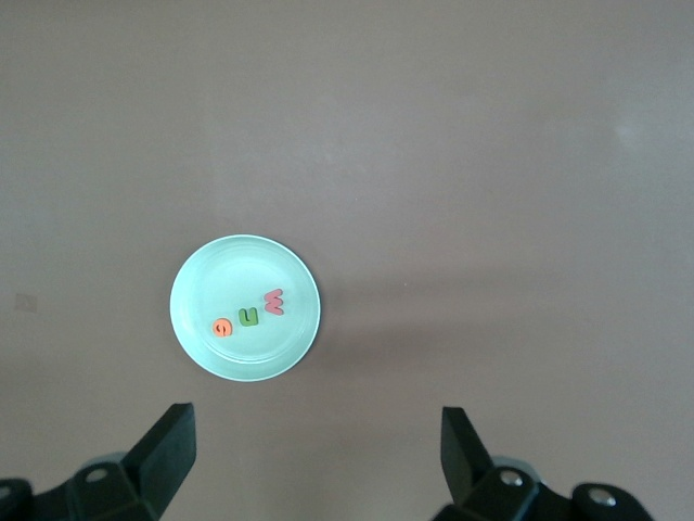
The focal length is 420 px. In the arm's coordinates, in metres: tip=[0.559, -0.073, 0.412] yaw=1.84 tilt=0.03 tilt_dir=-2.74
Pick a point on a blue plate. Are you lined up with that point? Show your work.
Blue plate: at (244, 293)
Spot straight below the gripper: (340, 279)
Gap right in the picture ≈ -0.130 m
Gap up in the picture ≈ -0.018 m
Picture right, in the arm's axes = (cos(yaw), sin(yaw)) = (cos(1.84), sin(1.84)) = (-0.266, 0.964)
Picture up, in the arm's axes = (-sin(yaw), cos(yaw)) = (-0.964, -0.266)
Move = gap right * picture right + gap up * picture up = -0.130 * (-0.266, 0.964) + (-0.018) * (-0.964, -0.266) = (0.052, -0.121) m
Goal = tip + move = (0.559, -0.073) + (0.052, -0.121) = (0.611, -0.194) m
Length of the move = sqrt(0.052^2 + (-0.121)^2) = 0.132 m
Lined up (within 0.02 m)? 0.132 >= 0.02, so no
